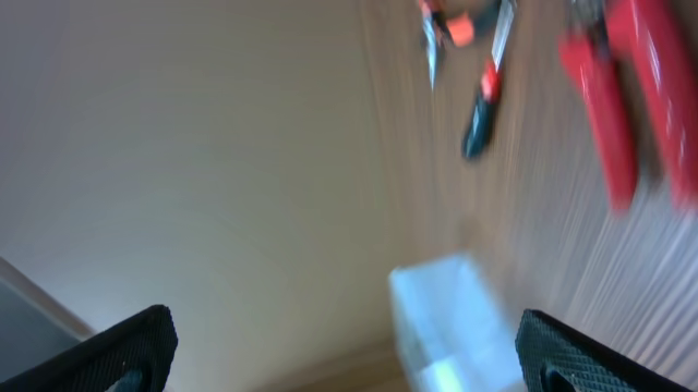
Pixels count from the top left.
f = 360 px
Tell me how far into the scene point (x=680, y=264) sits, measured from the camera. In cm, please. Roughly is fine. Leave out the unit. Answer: 17
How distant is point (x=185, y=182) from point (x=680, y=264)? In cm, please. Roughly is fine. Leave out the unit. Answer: 64
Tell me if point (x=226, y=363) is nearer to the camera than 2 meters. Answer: yes
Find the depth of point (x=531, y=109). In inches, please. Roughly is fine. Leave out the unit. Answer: 10
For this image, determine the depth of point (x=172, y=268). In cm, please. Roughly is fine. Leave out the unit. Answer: 71
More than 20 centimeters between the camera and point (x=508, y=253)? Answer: yes
